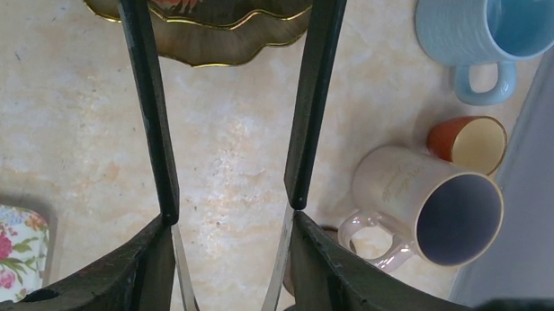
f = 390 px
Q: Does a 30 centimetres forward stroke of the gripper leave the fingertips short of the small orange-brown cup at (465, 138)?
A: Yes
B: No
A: B: No
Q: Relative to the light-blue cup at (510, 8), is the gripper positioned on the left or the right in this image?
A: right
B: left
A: B: left
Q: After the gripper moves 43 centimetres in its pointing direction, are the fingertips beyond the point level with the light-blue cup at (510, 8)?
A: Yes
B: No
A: A: Yes
